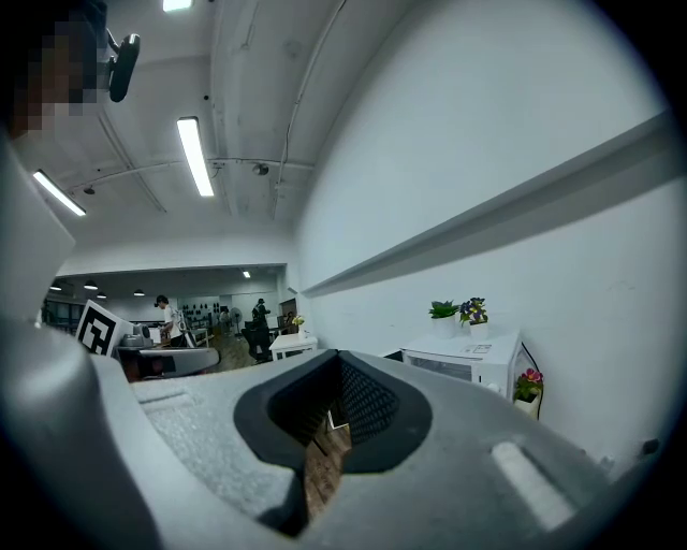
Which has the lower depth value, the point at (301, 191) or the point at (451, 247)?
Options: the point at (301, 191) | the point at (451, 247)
the point at (451, 247)
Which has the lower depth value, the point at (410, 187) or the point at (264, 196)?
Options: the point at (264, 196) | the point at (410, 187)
the point at (410, 187)
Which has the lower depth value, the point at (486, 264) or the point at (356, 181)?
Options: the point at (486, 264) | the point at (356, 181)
the point at (486, 264)
